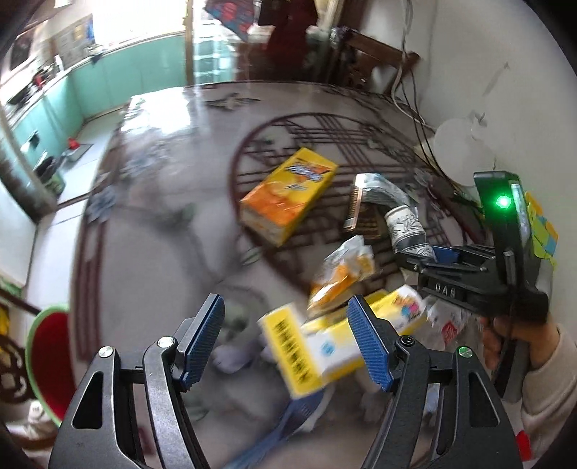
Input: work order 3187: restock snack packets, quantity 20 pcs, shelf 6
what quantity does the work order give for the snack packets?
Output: the work order gives a quantity of 20 pcs.
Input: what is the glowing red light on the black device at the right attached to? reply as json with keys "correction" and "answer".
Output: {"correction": "the glowing light is green, not red", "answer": "it's on the upper part of the black device"}
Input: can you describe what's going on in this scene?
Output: a shiny dark table has boxes and packets gathered on it, with black gripper fingers at the bottom of the view. on the right, someone's hand is by another black device with a glowing green light. teal cabinets and a light floor are visible in the background.
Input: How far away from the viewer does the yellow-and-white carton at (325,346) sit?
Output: ~15.1 cm
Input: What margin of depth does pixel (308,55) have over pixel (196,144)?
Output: ~53.5 cm
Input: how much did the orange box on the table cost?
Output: can't tell from the photo
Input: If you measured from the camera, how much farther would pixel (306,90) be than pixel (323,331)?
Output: ~33.9 cm
